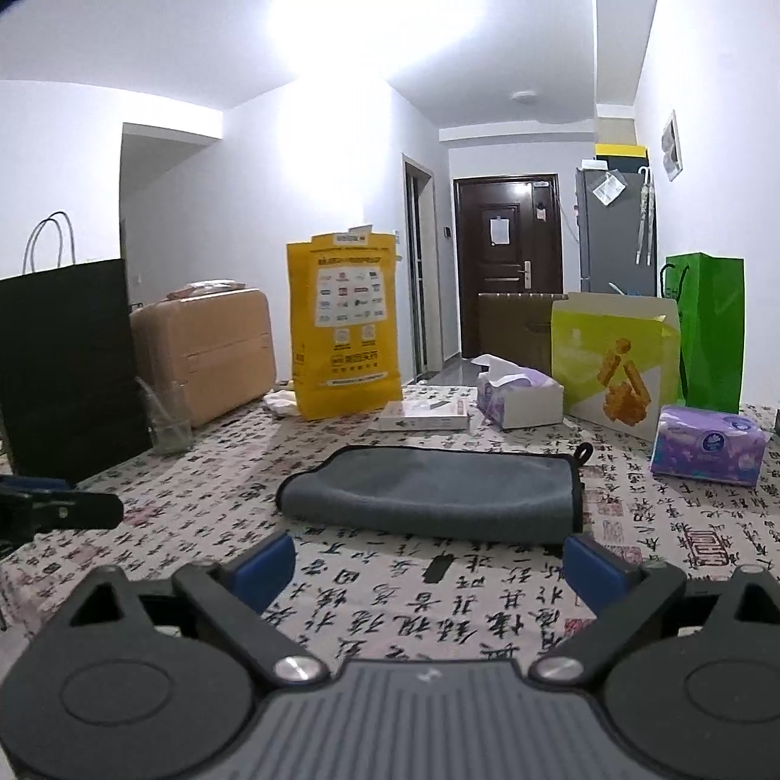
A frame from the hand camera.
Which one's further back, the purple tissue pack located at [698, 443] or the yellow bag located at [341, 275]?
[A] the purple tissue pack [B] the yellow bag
B
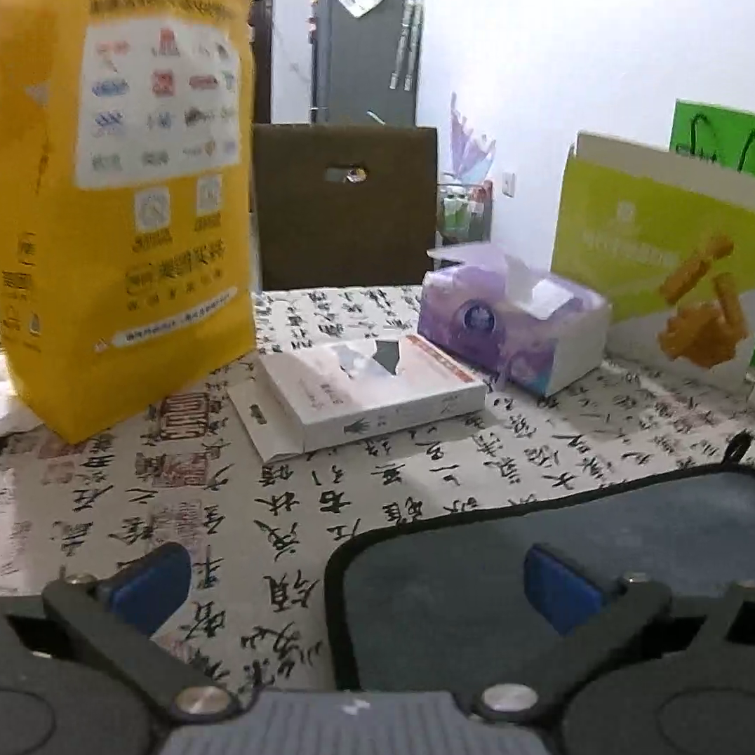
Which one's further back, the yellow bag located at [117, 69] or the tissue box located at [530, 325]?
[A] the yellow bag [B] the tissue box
B
